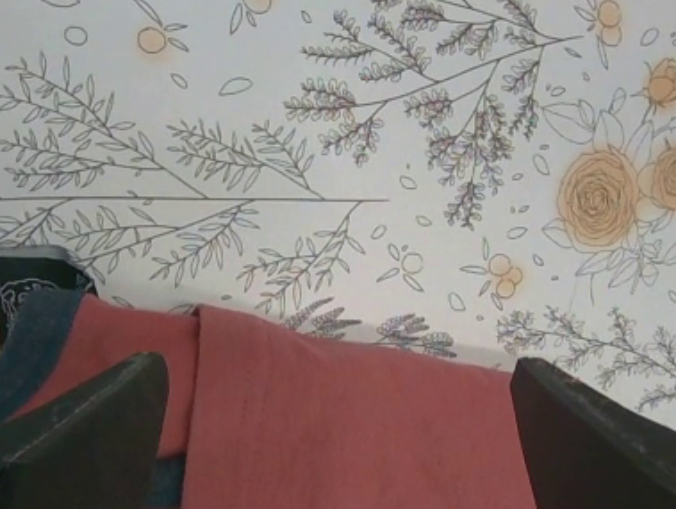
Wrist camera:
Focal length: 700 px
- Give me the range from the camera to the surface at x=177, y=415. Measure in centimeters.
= 21.2
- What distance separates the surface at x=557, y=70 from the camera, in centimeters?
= 27.0
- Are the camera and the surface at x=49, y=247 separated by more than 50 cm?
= No.
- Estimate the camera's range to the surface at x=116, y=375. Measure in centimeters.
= 12.7
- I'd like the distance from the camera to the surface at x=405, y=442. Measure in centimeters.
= 23.7
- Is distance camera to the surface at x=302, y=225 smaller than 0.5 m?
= Yes.
